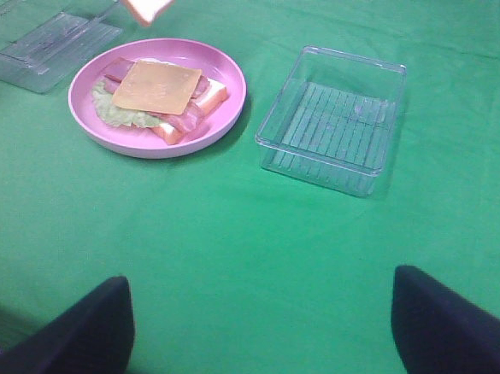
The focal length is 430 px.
What about the plate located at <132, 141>, within 20 inches of the jaw tips? Return JSON. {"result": true}
Where does the box located at <326, 131> sit, left or right, with respect to the gripper? Return JSON. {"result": "right"}
How far should the end effector advance along its axis to be level with the box located at <326, 131> (inches)? Return JSON. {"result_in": 15.8}
